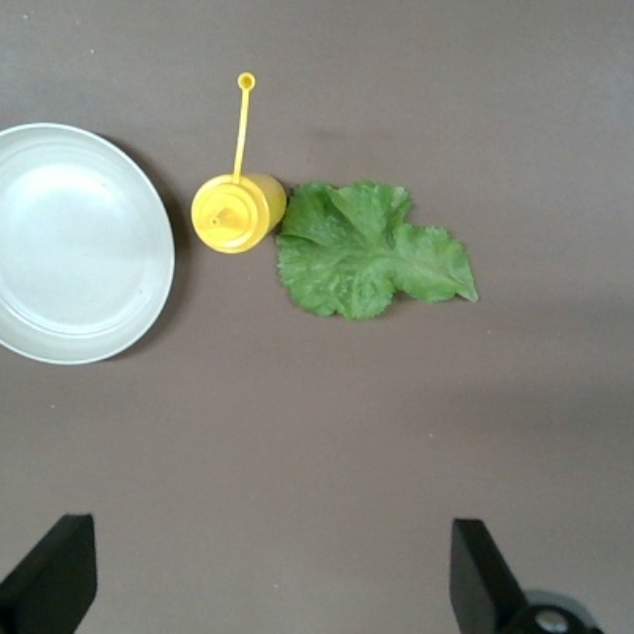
**In a left-right mirrored copy of the photo, which side of the yellow squeeze bottle at pixel (236, 206) is the lettuce leaf on, left or right?**
left

**A tool is carried from the lettuce leaf straight over to the yellow squeeze bottle at pixel (236, 206). Does it head right or left in the picture?**
left

